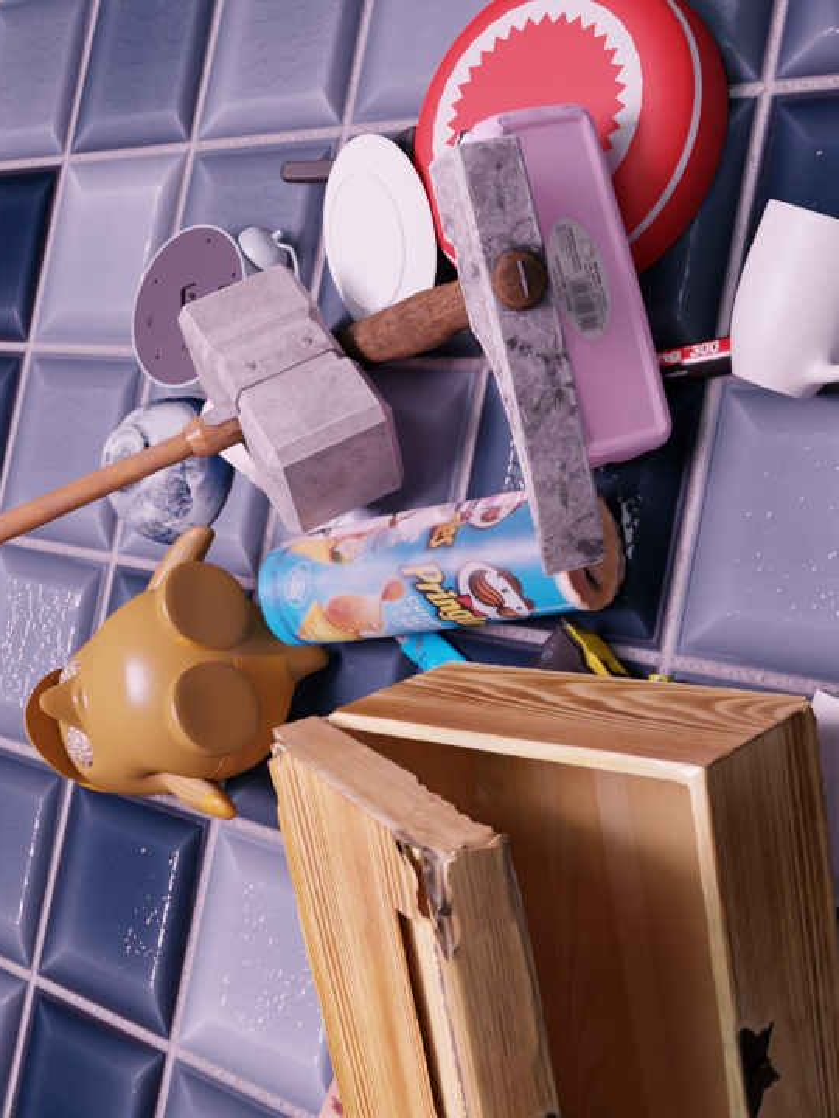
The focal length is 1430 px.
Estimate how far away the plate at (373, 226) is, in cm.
94.4
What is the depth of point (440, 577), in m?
0.830
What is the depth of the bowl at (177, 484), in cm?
106.2
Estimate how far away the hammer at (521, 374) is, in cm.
84.2
